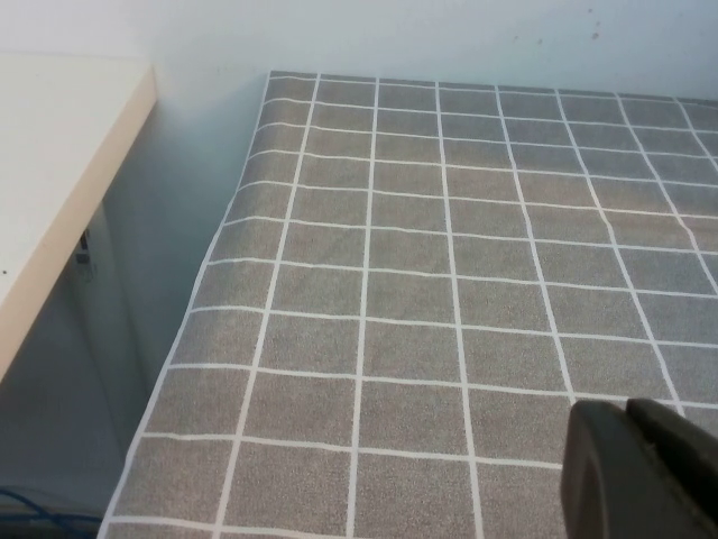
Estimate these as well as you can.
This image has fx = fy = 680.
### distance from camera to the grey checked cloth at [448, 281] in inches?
Depth: 15.5 inches.

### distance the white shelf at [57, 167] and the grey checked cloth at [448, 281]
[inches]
Estimated: 10.5 inches.

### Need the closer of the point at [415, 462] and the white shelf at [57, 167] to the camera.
The nearer one is the point at [415, 462].

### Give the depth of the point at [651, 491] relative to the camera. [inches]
I'd say 3.2 inches.

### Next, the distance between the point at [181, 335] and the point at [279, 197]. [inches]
I'd say 5.4 inches.

